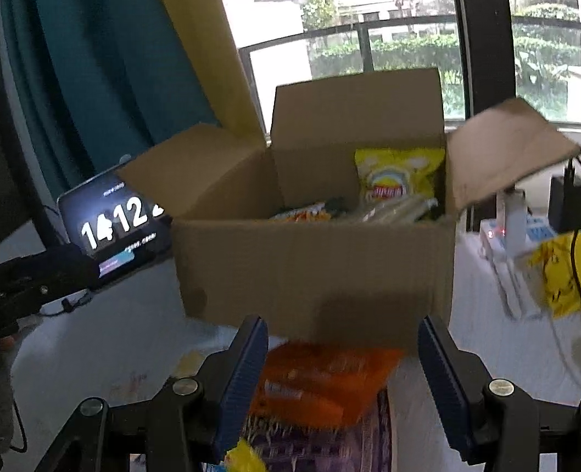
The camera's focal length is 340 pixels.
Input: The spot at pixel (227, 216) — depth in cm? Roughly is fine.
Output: 43 centimeters
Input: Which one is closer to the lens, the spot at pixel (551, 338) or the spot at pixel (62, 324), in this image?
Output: the spot at pixel (551, 338)
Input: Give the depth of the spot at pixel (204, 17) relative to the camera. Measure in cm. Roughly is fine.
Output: 40 centimeters
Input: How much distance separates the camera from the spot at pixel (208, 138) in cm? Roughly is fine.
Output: 48 centimeters
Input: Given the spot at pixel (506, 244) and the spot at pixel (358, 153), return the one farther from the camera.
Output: the spot at pixel (358, 153)
